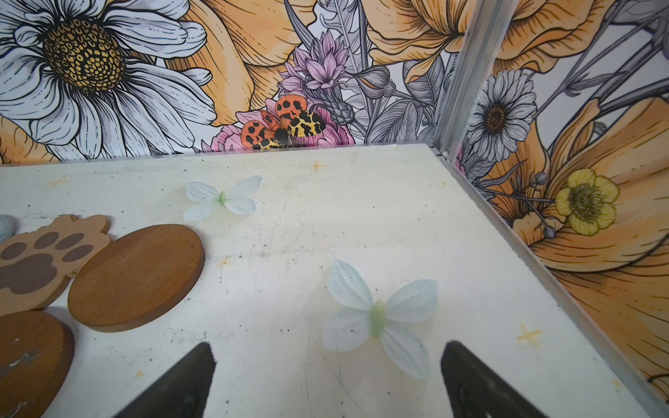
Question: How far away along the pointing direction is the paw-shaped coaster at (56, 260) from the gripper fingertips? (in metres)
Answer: 0.137 metres ahead.

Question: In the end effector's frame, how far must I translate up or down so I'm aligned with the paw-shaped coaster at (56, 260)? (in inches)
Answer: It's 2.1 inches down in the gripper's frame.

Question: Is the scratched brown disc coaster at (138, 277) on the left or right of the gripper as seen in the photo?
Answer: Hmm, left.

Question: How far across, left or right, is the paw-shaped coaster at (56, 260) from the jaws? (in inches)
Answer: 10.8 inches left, approximately.

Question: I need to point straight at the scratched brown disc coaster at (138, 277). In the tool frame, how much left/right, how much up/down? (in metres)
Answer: Go 0.173 metres left and 0.053 metres down.

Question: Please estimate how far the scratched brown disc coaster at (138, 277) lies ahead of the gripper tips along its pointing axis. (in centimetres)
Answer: It's 11.2 centimetres.

